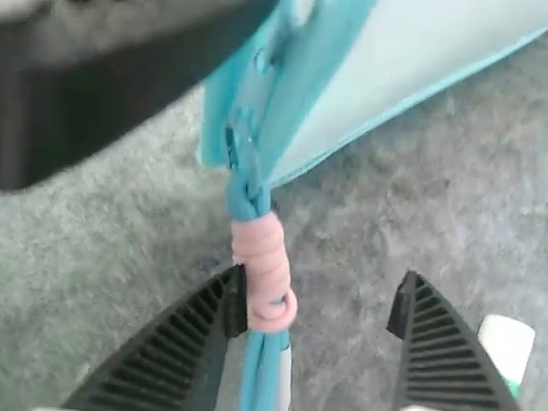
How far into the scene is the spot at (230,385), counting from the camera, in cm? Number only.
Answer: 16.7
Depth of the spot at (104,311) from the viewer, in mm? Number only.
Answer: 164
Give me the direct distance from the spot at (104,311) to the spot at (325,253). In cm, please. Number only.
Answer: 8.9
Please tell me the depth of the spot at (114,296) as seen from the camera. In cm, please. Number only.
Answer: 16.6
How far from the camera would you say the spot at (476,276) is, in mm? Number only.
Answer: 196
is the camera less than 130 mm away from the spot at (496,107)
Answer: no
